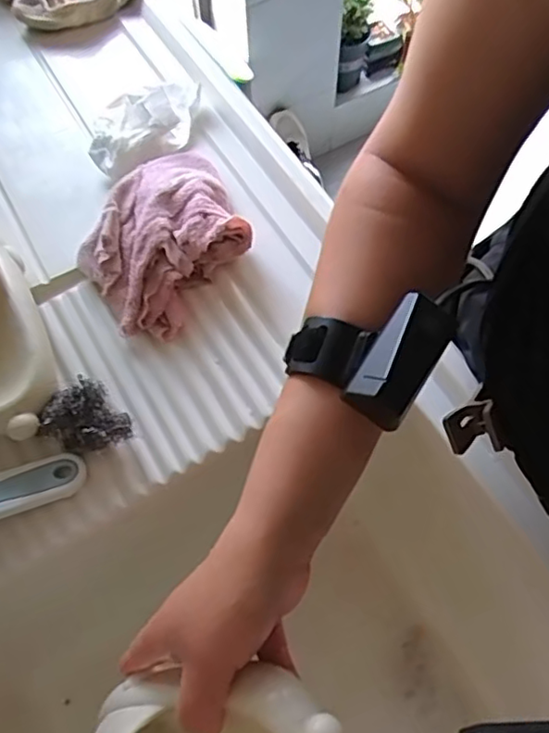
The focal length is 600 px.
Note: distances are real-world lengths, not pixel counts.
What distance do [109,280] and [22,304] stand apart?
0.228 feet

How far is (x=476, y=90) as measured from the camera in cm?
28.8

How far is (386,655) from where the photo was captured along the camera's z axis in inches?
23.18

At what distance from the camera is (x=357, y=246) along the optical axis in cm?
34.5

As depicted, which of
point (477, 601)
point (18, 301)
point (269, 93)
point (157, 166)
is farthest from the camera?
point (269, 93)

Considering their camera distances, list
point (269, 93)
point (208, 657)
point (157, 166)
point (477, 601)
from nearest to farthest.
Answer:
point (208, 657), point (157, 166), point (477, 601), point (269, 93)

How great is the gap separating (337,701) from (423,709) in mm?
81

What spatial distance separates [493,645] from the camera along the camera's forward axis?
23.15 inches

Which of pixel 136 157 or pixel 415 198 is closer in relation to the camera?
pixel 415 198

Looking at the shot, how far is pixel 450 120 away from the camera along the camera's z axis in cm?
30.5

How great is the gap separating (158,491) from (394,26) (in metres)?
1.53

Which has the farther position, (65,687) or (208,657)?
(65,687)

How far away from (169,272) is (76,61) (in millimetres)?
341

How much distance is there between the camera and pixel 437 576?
614 mm

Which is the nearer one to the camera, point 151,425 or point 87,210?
point 151,425

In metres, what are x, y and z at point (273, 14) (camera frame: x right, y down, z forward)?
(-0.002, -0.739, 1.269)

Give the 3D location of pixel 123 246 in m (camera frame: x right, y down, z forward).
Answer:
(-0.124, -0.098, 0.494)

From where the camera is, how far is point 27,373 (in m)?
0.44

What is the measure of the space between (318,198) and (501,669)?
18.73 inches

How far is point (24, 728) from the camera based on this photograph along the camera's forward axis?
54.7 centimetres

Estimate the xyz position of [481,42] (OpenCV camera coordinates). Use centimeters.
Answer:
(9.1, -14.2, 26.5)

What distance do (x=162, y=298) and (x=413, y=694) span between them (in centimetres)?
43.8

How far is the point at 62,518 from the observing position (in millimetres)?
432
